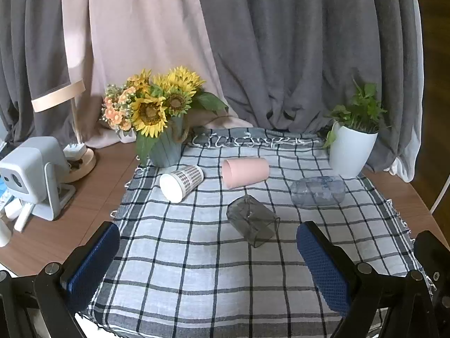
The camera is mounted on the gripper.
distance the sunflower vase at <165, 148> to the white patterned cup at <180, 182>: 149 millimetres
distance camera to the checked cloth: 345 millimetres
the white patterned cup at <180, 182> width across: 63 millimetres
the pink cup at <245, 171> or the sunflower vase in front: the pink cup
est. length of the white patterned cup at <180, 182>: 112 millimetres
shallower of the white potted plant and the projector: the projector
